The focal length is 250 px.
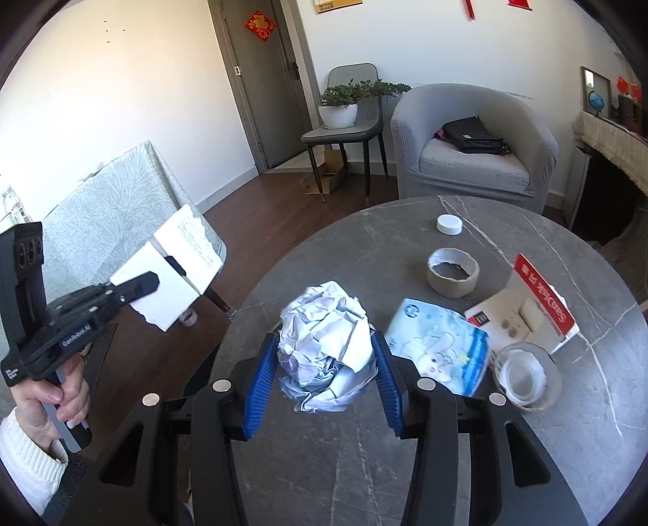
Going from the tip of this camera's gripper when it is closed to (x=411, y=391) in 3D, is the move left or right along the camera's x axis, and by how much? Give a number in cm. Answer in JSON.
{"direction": "right", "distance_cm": 2.9}

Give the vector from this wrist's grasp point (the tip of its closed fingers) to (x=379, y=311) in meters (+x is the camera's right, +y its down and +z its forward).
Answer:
(0.046, -0.004, 0.076)

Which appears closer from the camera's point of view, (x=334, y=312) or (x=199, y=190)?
(x=334, y=312)

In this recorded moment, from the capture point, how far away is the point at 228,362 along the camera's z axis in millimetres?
195

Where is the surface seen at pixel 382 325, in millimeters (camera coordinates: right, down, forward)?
(48, 42, 194)

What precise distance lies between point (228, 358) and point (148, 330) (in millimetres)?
1117

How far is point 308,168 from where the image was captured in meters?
2.053

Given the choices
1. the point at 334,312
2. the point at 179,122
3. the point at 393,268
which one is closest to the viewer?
the point at 334,312

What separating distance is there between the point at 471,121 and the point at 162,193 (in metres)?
1.383

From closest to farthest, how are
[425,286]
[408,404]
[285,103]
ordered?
[408,404] → [425,286] → [285,103]

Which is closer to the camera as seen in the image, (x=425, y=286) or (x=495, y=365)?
(x=495, y=365)

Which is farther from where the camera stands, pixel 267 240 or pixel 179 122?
pixel 179 122

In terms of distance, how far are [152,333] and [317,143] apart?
1.286m

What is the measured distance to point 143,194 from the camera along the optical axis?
0.464 meters

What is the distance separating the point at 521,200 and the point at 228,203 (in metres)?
1.954

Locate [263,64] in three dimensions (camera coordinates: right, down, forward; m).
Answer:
(-0.584, -2.032, 1.733)

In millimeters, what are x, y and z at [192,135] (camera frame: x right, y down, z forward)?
(-1044, -1103, 1569)

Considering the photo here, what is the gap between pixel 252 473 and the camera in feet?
0.400

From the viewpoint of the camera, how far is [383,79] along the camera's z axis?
1.140m

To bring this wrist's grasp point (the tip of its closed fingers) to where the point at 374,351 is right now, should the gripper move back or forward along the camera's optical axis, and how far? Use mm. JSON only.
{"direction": "back", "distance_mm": 24}

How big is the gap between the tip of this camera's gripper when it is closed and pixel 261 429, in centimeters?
8.9

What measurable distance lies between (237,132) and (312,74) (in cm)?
92.6

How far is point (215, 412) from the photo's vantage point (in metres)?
0.064

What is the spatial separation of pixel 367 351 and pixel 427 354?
7.0 centimetres

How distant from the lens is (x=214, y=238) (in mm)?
638

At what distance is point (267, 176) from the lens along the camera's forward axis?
2.176 metres

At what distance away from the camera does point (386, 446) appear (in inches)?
4.90
